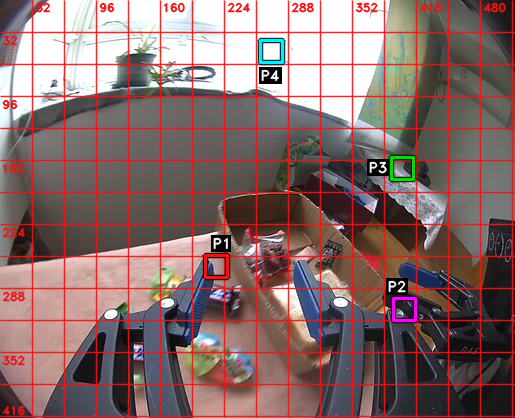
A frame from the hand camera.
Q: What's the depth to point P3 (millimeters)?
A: 1025 mm
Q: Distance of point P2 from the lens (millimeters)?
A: 102 mm
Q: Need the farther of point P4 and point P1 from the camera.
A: point P4
